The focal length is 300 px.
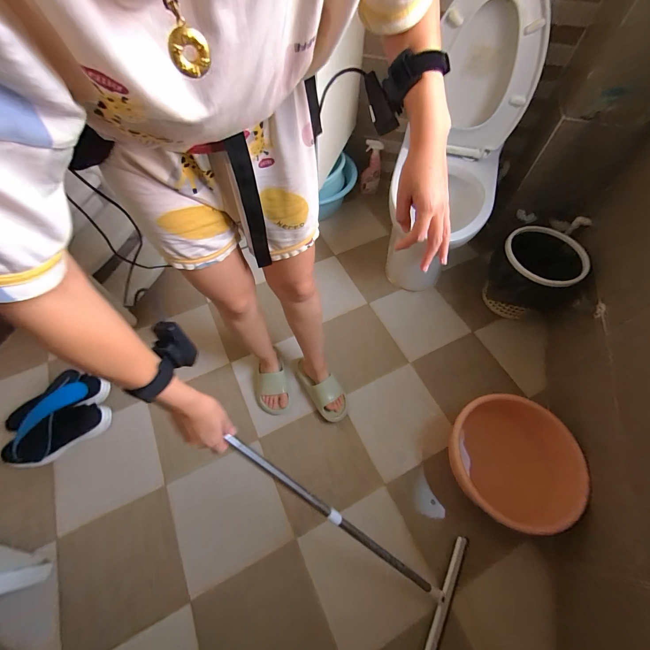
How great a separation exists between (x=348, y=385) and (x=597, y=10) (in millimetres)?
1428

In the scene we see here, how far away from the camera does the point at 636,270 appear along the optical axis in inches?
34.84

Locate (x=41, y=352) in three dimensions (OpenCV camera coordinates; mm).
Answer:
(-1064, 102, 1136)

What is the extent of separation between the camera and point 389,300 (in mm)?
1385

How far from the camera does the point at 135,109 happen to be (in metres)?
0.225

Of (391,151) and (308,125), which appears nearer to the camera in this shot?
(308,125)

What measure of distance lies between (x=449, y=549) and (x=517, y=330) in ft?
2.525

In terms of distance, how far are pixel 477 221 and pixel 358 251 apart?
1.840 feet

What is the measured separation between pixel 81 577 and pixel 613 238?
187.3 centimetres

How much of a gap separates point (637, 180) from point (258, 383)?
136.9 cm

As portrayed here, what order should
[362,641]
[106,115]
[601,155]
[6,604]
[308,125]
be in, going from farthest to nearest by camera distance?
1. [601,155]
2. [6,604]
3. [362,641]
4. [308,125]
5. [106,115]

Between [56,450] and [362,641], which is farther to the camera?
[56,450]

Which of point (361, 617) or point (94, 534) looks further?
point (94, 534)

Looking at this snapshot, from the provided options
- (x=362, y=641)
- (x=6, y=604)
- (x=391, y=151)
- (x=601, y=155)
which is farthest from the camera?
(x=391, y=151)

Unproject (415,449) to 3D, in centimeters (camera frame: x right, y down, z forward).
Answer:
(29.2, 40.1, 97.3)

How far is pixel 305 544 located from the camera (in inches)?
33.19

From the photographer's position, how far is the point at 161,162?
43.3cm

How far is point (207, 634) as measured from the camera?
73.3 cm

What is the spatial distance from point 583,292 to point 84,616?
167.4cm

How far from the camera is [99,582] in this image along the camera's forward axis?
2.636ft

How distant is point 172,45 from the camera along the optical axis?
15.3cm

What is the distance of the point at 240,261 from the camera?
660 mm

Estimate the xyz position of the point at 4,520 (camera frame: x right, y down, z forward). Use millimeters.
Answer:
(-916, 559, 864)
